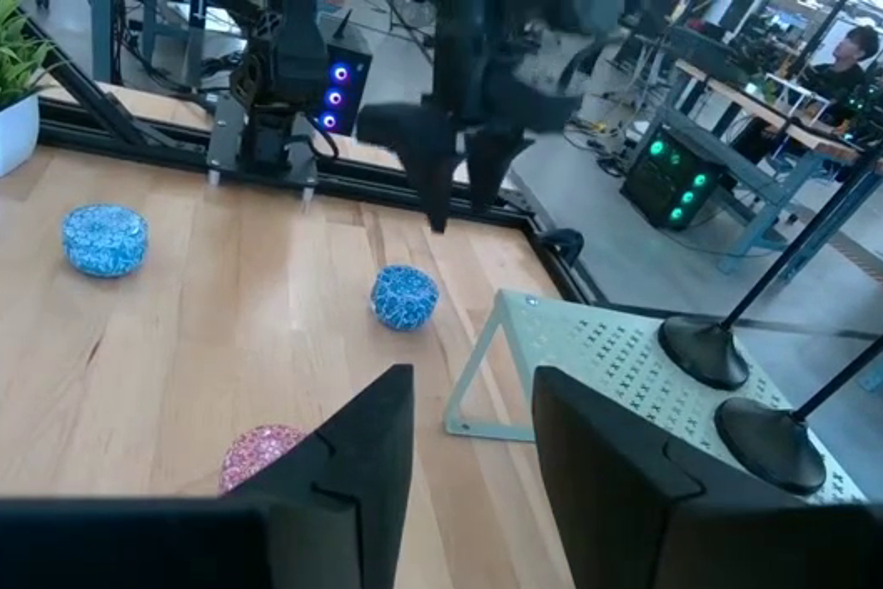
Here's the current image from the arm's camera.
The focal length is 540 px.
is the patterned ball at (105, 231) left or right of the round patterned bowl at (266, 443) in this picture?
Left
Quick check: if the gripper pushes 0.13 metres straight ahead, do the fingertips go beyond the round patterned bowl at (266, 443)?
No
